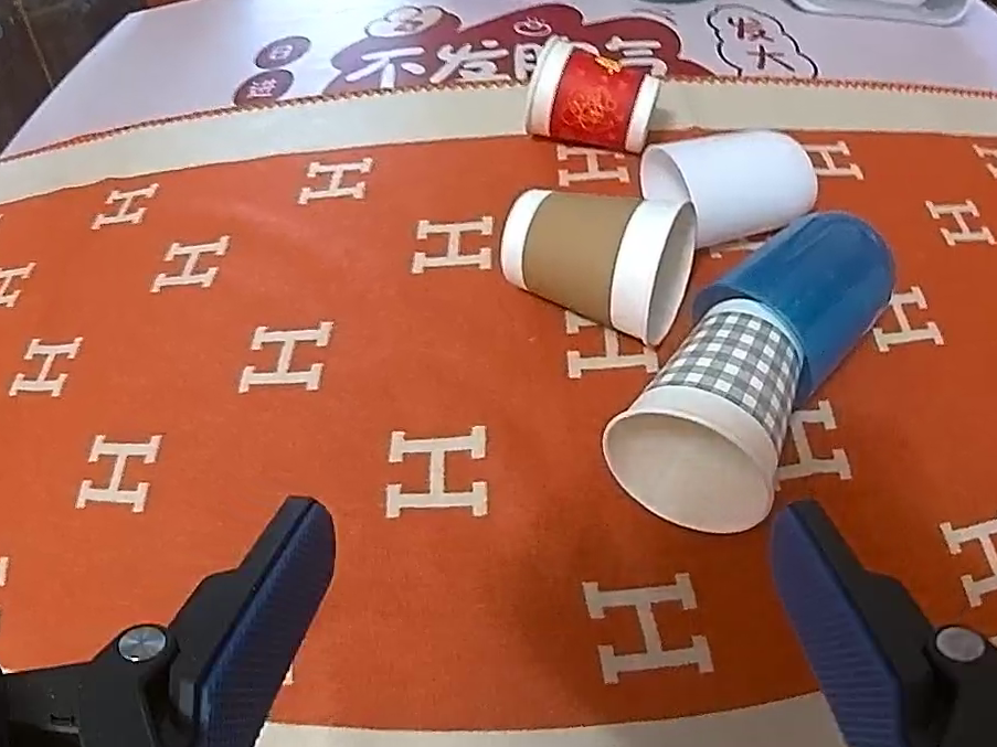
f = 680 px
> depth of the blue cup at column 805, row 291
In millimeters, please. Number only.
299
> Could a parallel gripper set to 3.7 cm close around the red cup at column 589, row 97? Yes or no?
No.
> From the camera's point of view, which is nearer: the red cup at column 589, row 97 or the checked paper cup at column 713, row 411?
checked paper cup
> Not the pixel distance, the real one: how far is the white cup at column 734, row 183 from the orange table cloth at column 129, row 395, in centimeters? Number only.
36.2
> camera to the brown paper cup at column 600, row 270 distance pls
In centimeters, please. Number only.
32.0
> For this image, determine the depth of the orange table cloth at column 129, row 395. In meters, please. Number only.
0.328
